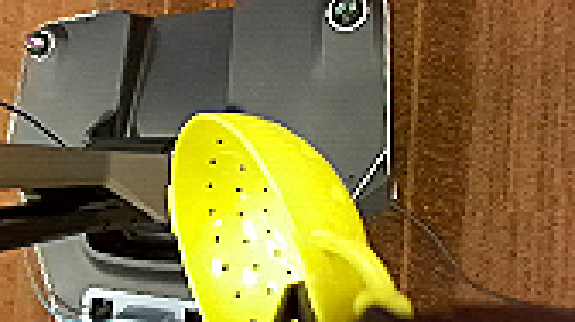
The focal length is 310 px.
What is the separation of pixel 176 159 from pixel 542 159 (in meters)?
0.712

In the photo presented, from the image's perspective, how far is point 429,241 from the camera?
0.653 m

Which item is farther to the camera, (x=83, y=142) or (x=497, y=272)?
(x=497, y=272)

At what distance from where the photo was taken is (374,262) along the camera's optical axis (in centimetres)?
10.4

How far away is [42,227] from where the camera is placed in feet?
0.803

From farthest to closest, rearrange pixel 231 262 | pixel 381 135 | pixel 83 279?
pixel 83 279, pixel 381 135, pixel 231 262

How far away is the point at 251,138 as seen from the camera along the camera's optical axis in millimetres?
145

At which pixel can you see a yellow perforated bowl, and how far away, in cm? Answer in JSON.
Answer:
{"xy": [251, 227], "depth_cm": 20.8}

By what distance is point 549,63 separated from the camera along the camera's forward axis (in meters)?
0.614

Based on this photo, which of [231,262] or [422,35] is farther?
[422,35]

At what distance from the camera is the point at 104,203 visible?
291mm

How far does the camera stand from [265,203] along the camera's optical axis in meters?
0.211

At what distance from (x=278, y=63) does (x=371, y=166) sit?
193 mm

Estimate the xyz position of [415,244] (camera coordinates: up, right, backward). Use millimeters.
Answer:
(-179, 275, -658)

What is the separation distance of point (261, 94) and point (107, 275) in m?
0.350

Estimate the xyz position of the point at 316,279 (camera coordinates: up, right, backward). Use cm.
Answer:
(-4.2, 1.1, -11.0)

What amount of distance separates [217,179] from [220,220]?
0.091 feet

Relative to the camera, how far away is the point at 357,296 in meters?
0.104
